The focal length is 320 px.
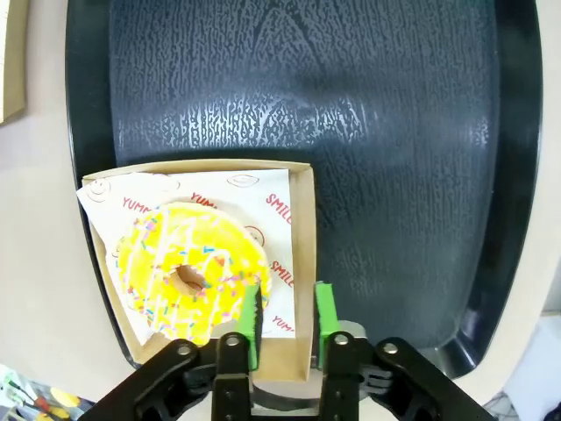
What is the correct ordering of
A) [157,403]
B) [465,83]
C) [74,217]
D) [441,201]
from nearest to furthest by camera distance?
1. [157,403]
2. [465,83]
3. [441,201]
4. [74,217]

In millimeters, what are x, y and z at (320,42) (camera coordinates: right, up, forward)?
(22, 98, 159)

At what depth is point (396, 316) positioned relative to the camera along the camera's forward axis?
0.217 m

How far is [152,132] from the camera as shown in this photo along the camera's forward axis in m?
0.180

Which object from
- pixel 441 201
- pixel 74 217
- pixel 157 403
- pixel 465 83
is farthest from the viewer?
pixel 74 217

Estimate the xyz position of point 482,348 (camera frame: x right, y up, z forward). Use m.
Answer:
(0.158, -0.103, 0.200)

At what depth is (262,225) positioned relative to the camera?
0.166 metres

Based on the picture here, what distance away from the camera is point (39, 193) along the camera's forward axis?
0.206 meters

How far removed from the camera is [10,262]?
0.234 m

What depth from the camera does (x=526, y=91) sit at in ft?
0.468

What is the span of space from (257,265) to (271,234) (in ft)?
0.059

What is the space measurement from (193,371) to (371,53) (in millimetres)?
176

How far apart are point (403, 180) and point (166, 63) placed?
0.159m

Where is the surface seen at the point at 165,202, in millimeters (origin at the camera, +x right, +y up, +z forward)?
(-62, 8, 162)

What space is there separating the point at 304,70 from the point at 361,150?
0.185 ft

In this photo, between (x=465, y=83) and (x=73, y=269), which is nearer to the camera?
(x=465, y=83)

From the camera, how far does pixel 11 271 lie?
0.779ft

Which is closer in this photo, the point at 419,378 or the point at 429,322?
the point at 419,378

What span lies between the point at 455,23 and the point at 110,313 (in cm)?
30.1

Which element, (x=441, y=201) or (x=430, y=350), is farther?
(x=430, y=350)

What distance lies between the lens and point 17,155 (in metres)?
0.196

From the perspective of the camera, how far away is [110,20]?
15.6 centimetres

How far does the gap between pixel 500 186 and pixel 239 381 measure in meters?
0.195
